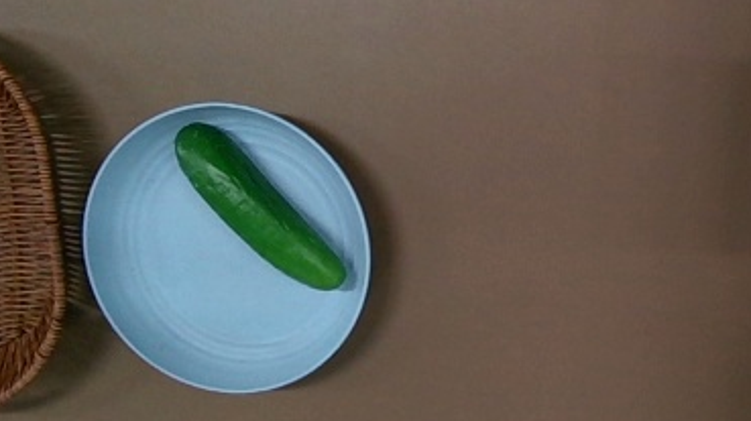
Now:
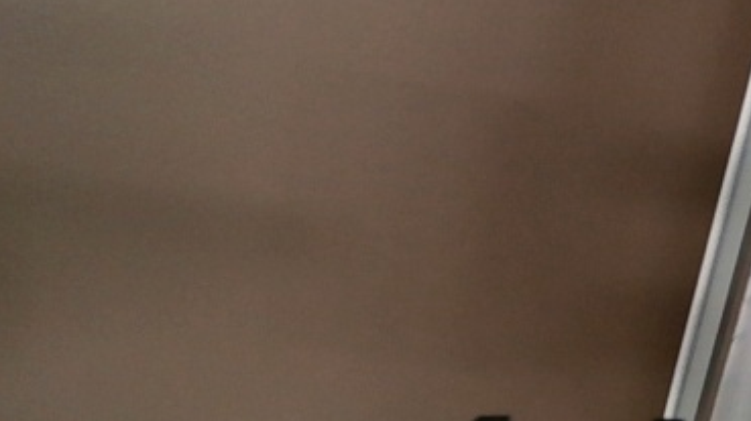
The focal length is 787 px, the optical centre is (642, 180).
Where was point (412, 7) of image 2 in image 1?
[671, 10]
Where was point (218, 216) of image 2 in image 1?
[561, 160]
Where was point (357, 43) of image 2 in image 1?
[639, 38]
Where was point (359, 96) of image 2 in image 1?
[643, 72]
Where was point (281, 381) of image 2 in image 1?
[605, 271]
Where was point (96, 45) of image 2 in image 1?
[489, 60]
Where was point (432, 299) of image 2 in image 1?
[699, 204]
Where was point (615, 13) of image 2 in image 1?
out of view
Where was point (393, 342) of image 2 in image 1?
[675, 237]
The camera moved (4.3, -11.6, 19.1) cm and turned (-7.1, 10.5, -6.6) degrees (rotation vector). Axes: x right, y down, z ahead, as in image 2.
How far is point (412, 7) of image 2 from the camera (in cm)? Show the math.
In image 1: (671, 10)
Lens distortion: small
Corrected for the turn = (671, 10) rotated by (7.1, -10.5, 6.6) degrees = (551, -101)
Shift in x = 551 - 412 = 139 px
Pixels from centre = 551 - 642 = -91 px
Depth = (focal length * move right - pixels from centre * move ahead) / shift = (787 * 4.3 - (-91) * 19.1) / 139 = (3384.1 - (-1738.1)) / 139 = 5122.2 / 139 = 36.9 cm
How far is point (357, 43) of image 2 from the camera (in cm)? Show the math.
In image 1: (639, 38)
Lens distortion: small
Corrected for the turn = (639, 38) rotated by (7.1, -10.5, 6.6) degrees = (514, -77)
Shift in x = 514 - 357 = 157 px
Pixels from centre = 514 - 642 = -128 px
Depth = (focal length * move right - pixels from centre * move ahead) / shift = (787 * 4.3 - (-128) * 19.1) / 157 = (3384.1 - (-2444.8)) / 157 = 5828.9 / 157 = 37.1 cm
